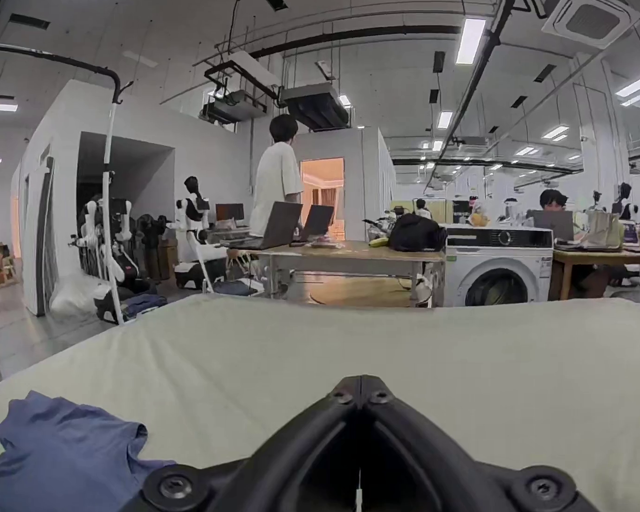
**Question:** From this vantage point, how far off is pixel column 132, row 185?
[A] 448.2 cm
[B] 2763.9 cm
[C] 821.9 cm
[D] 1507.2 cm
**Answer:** [A] 448.2 cm

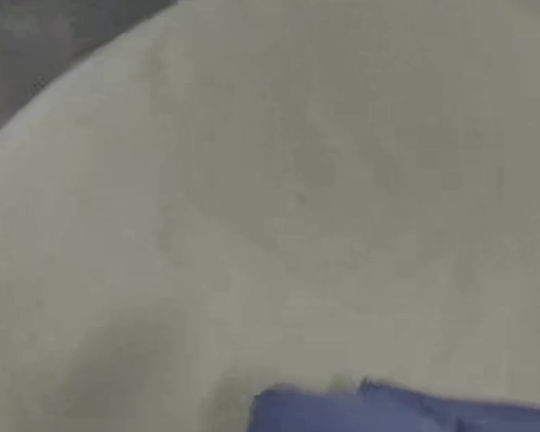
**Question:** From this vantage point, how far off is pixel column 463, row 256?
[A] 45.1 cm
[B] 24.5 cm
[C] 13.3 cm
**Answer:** [B] 24.5 cm

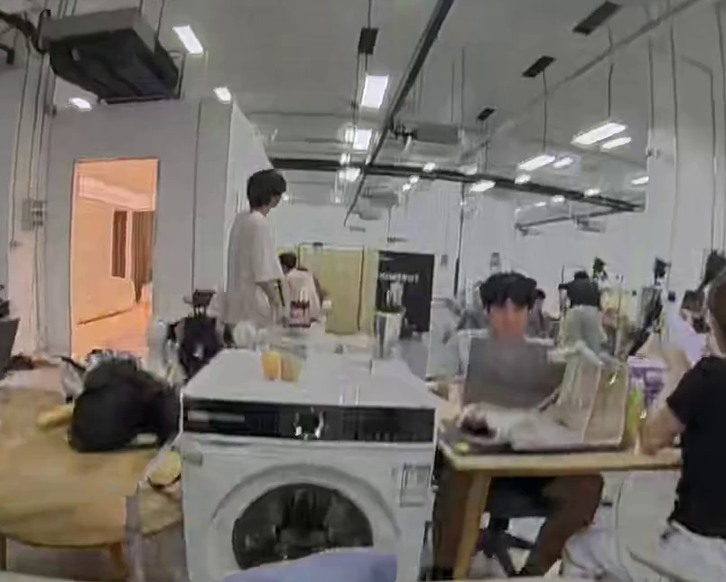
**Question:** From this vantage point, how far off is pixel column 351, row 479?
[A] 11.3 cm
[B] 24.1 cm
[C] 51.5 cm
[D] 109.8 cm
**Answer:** [D] 109.8 cm

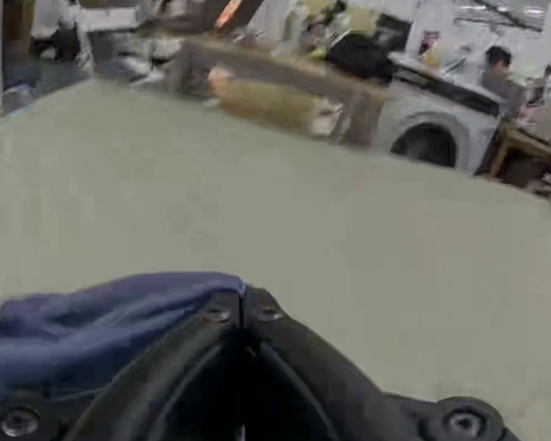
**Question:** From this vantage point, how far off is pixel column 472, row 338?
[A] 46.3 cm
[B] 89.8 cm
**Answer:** [A] 46.3 cm

